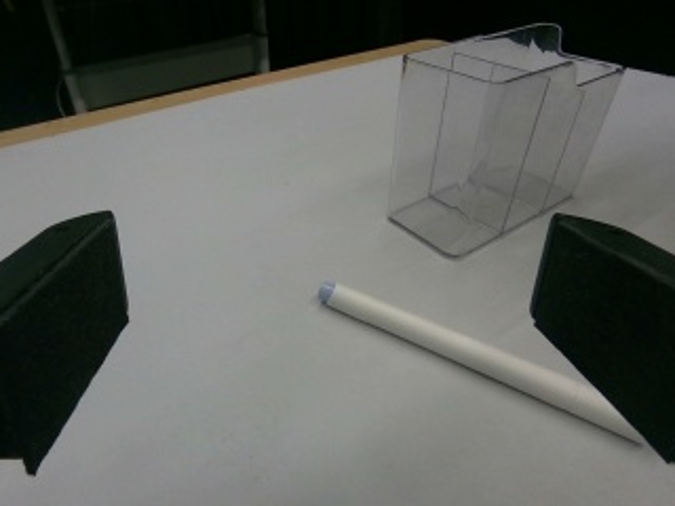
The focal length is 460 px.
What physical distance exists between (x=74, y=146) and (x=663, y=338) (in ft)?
1.48

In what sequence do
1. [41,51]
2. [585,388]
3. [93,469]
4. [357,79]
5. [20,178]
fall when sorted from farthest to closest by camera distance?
[41,51] > [357,79] > [20,178] > [585,388] > [93,469]

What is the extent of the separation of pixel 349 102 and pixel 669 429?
46.7cm

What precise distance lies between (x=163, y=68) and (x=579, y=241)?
72.66 inches

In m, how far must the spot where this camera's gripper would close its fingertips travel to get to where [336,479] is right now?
0.10

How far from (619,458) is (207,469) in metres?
0.16

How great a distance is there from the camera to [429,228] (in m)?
0.28

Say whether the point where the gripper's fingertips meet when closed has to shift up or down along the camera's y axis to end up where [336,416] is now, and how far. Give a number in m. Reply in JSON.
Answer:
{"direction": "down", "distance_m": 0.066}

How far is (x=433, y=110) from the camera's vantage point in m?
0.24

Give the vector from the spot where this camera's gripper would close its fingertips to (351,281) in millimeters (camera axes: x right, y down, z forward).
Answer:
(8, 14, 148)

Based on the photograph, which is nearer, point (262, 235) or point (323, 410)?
point (323, 410)

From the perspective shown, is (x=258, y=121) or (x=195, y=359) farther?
(x=258, y=121)

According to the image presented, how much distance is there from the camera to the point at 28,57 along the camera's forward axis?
4.704ft

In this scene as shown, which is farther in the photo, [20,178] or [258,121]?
[258,121]

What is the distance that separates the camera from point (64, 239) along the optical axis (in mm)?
75

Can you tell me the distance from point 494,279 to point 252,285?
13.6cm

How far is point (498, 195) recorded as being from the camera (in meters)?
0.27

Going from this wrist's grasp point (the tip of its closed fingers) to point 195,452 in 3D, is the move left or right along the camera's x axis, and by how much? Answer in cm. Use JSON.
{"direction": "left", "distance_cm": 5.6}

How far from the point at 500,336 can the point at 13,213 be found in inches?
12.91

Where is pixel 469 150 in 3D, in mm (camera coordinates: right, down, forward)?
(67, -53, 242)

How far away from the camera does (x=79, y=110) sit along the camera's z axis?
1.54 metres

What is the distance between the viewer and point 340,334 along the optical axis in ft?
0.75

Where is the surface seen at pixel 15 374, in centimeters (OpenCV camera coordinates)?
(-4.4, 1.7, 5.8)

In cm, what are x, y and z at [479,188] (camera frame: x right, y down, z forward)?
(7.6, -3.5, 25.3)

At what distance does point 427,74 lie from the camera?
23.9cm

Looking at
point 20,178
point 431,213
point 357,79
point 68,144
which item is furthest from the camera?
point 357,79

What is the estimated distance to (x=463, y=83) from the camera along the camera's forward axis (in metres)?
0.23
